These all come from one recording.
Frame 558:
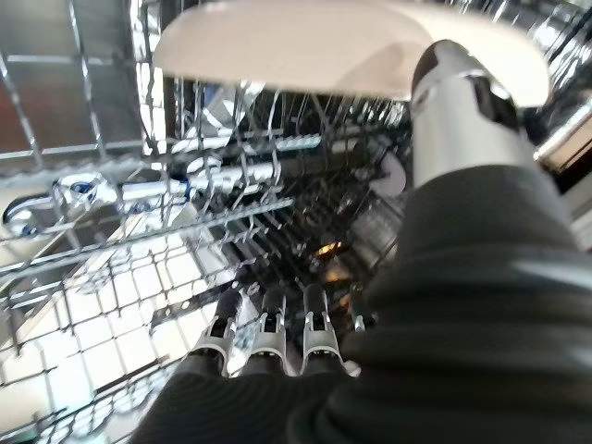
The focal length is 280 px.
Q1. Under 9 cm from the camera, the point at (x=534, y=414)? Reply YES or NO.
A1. YES.

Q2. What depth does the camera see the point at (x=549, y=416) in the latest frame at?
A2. 3.9 cm.

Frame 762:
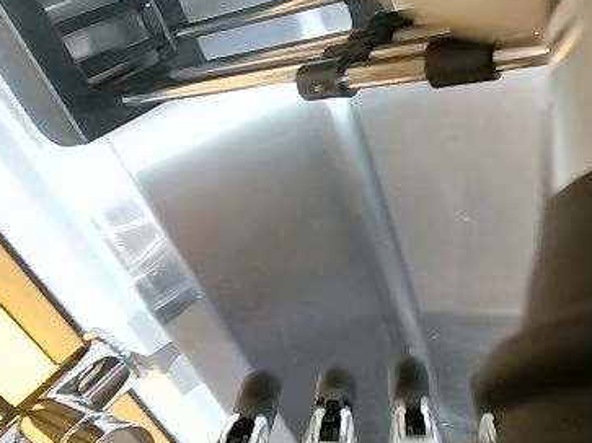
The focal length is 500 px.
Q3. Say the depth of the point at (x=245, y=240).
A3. 33.2 cm.

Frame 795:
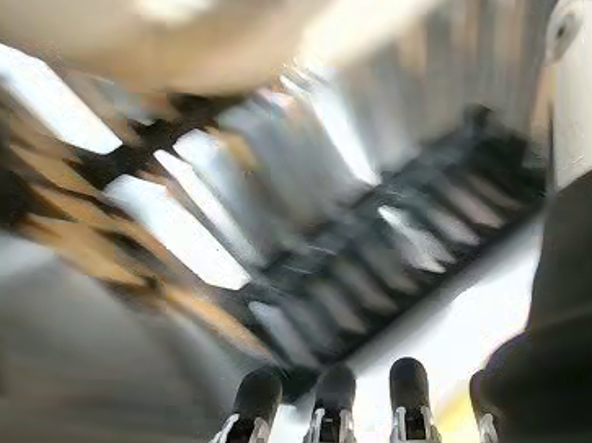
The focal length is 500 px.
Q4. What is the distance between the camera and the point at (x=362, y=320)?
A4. 25.7 cm.

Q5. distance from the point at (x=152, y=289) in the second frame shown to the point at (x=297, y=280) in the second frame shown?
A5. 10.2 cm.

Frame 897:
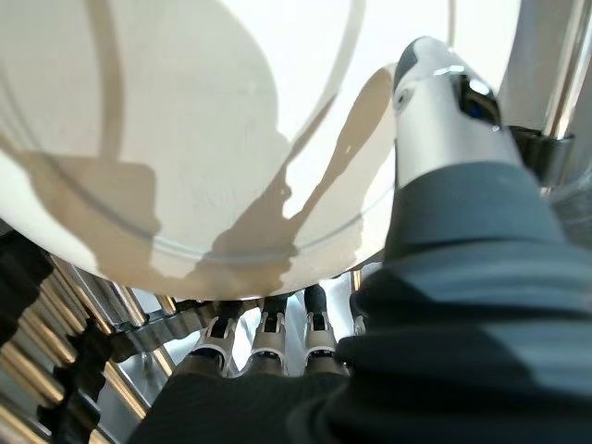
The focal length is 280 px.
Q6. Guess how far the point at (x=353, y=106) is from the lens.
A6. 11.0 cm.

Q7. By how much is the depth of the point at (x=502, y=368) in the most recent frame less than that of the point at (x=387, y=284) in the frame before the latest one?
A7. 22.0 cm.

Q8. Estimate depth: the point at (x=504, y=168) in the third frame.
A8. 27.8 cm.

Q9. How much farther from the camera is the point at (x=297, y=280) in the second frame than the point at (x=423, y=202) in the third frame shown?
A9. 8.8 cm.

